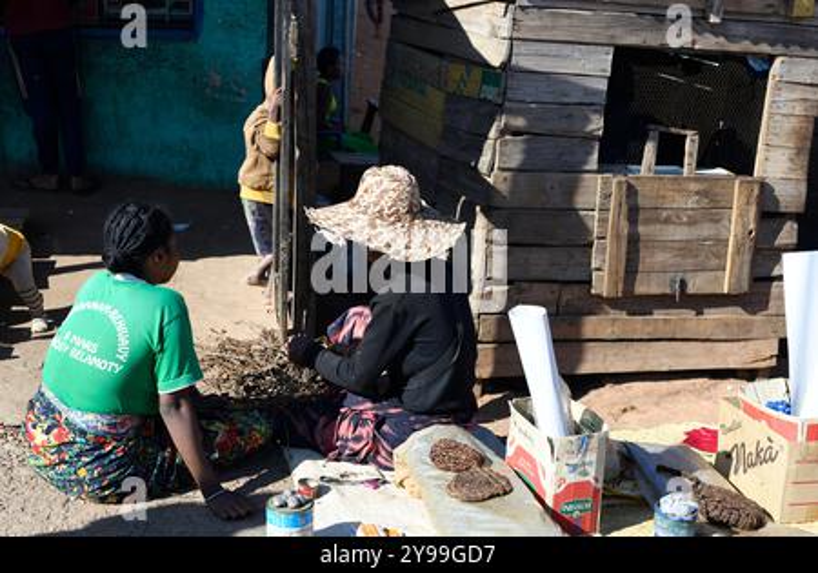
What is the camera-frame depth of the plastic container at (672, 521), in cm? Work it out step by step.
Opposite edges: (653, 522), (696, 522)
Real size across the line of sight ≈ 16.5 cm
Apparent size = 696 − 653 = 43 px
Focal length ≈ 1010 px
Distance from the camera = focal length × real size / apparent size = 1010 × 16.5 / 43 = 387.6 cm
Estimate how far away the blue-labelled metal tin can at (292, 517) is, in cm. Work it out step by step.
Opposite edges: (265, 519), (313, 519)
Real size across the line of sight ≈ 17.3 cm
Apparent size = 313 − 265 = 48 px
Distance from the camera = focal length × real size / apparent size = 1010 × 17.3 / 48 = 364.0 cm
